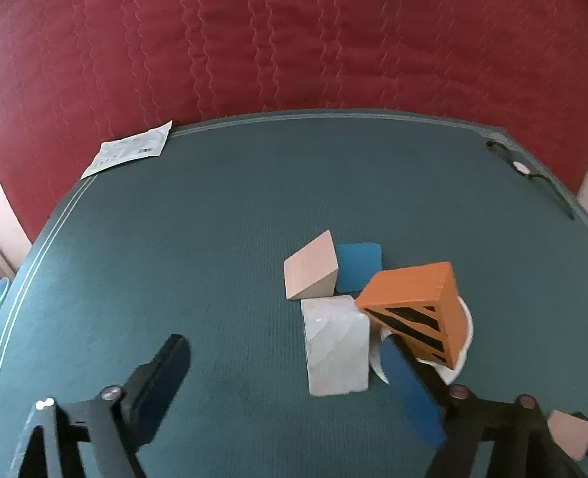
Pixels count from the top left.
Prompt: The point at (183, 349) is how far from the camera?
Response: 9.4 cm

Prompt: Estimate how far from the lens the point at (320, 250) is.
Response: 15.3 cm

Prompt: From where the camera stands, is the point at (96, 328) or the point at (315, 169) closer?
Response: the point at (96, 328)

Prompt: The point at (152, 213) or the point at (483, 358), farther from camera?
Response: the point at (152, 213)

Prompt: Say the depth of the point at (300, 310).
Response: 15.2 cm

